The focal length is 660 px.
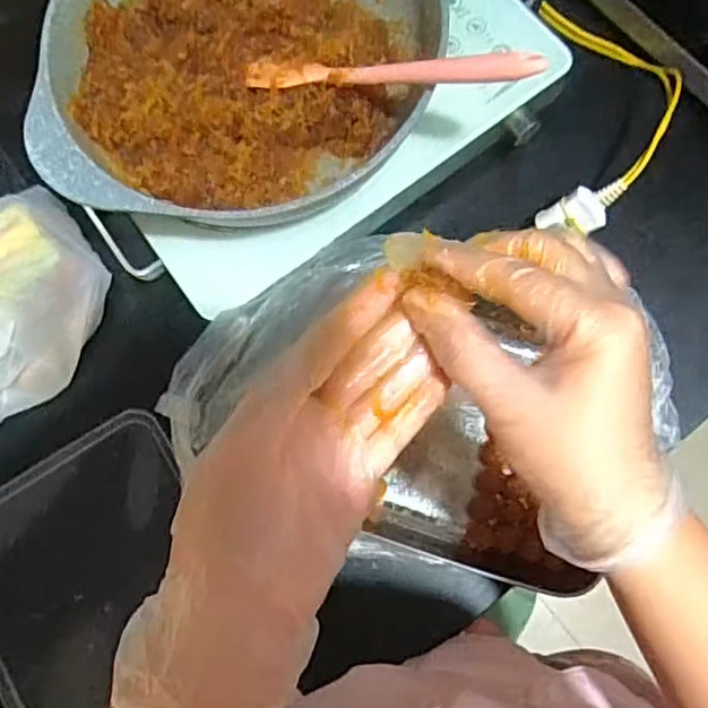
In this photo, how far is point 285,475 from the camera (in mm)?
248

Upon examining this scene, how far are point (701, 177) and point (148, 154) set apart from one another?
44.0 centimetres

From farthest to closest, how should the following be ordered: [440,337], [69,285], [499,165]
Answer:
[499,165] → [69,285] → [440,337]

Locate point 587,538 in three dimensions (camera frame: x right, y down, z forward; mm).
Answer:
(91, 72, 257)

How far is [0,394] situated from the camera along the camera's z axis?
52.2 cm

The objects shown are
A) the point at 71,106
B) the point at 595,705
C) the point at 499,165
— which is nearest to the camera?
the point at 595,705

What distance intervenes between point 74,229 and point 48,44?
14.1 cm

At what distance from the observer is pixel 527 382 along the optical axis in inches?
9.90

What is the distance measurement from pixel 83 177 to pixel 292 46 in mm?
189

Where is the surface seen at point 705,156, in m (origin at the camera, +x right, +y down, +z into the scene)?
(0.288, -0.162, 0.540)

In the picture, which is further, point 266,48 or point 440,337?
point 266,48

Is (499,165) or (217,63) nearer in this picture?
(217,63)

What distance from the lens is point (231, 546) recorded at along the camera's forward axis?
237mm

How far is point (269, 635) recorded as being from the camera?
0.25 m

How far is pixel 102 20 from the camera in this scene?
0.48 metres

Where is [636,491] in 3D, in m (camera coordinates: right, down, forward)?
(0.107, 0.052, 0.250)

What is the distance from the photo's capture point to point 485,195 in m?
0.56

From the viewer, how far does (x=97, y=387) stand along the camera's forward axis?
1.987 feet

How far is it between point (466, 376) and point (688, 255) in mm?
378

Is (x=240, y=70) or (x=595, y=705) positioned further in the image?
(x=240, y=70)

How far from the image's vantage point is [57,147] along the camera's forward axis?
44.0 centimetres

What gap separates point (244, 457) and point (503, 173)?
0.42 metres

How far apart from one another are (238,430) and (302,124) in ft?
1.07
